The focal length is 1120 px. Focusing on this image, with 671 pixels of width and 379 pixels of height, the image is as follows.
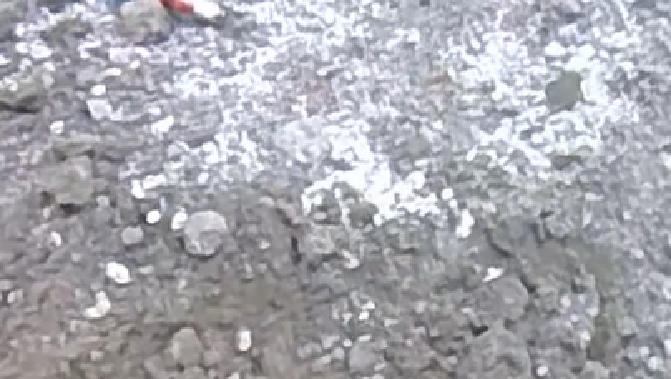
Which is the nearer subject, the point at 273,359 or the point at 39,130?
the point at 273,359

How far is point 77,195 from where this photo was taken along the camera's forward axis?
3.961 ft

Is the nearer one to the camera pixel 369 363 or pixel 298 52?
pixel 369 363

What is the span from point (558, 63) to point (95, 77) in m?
0.571

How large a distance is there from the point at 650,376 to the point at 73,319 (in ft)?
1.957

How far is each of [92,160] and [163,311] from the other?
19.1 cm

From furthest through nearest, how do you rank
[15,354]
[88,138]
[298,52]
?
[298,52], [88,138], [15,354]

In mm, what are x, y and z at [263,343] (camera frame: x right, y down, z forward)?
(-77, 163, 1188)

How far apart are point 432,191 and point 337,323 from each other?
17.3cm

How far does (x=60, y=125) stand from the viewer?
1.328m

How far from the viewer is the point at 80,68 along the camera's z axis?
4.636ft

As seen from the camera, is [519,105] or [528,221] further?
[519,105]

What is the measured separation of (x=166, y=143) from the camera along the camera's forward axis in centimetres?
126.8

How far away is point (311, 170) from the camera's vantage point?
1.235 meters

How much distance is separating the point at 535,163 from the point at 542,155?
19mm

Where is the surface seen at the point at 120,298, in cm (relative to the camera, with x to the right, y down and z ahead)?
(-22.9, 11.6, 118.7)

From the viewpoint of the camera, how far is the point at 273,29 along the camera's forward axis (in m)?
1.475

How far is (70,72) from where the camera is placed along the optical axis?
1.405 meters

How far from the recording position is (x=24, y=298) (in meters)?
1.166

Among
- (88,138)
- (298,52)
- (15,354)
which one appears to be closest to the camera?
(15,354)

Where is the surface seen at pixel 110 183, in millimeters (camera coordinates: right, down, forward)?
(-247, -6, 1224)

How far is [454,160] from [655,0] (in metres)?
0.404

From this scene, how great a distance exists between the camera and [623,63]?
1347 mm
